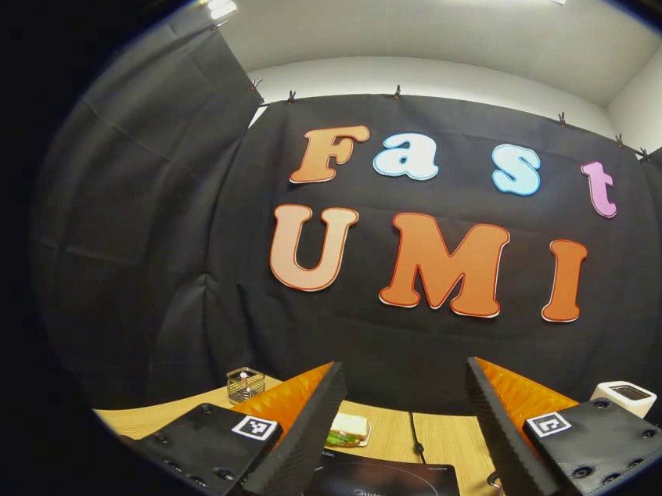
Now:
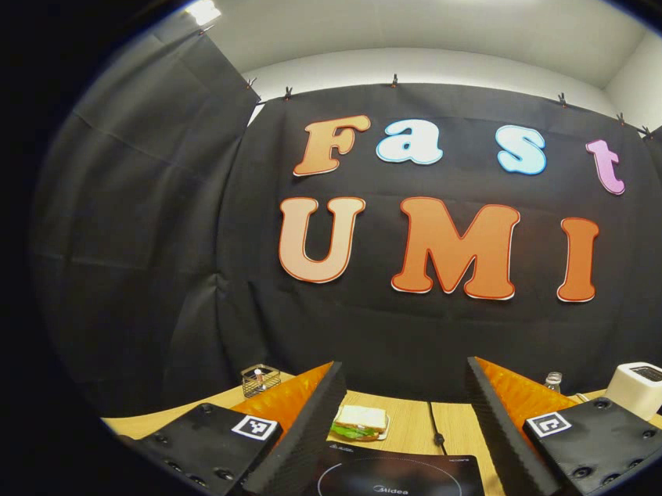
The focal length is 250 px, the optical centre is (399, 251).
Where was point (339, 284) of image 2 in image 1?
[328, 293]
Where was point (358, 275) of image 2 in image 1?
[347, 286]
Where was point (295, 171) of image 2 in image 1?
[291, 178]
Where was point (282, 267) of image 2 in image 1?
[272, 272]
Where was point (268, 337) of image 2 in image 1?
[253, 341]
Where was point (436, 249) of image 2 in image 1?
[425, 265]
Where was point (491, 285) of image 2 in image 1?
[477, 302]
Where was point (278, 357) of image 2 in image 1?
[263, 362]
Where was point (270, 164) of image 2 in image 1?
[267, 168]
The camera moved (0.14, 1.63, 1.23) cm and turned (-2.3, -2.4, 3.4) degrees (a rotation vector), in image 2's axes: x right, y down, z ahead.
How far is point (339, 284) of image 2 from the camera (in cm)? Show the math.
Same point in image 1: (328, 293)
Lens distortion: too large to triangulate
Depth: about 72.1 cm
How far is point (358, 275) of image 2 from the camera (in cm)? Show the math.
Same point in image 1: (347, 286)
Lens distortion: small
Corrected for the turn = (347, 286) rotated by (2.3, 2.4, -3.4) degrees = (360, 278)
Disparity in y = 278 - 275 = 3 px, too small to triangulate
Depth: about 71.5 cm
